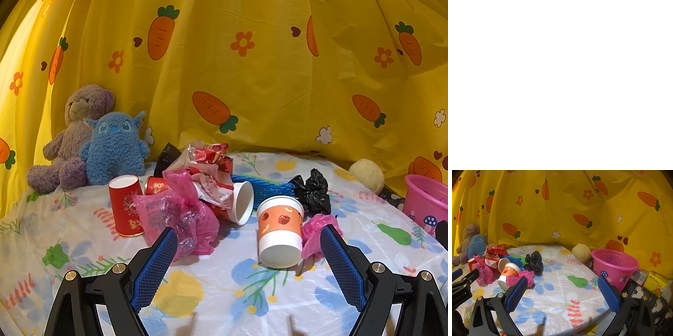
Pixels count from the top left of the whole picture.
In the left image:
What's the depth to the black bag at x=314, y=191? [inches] 13.6
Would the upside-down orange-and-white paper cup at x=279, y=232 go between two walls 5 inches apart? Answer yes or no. Yes
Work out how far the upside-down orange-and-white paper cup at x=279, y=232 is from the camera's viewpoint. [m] 0.224
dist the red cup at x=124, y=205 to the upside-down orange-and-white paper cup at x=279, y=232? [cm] 22.2
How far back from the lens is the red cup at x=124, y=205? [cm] 24.3
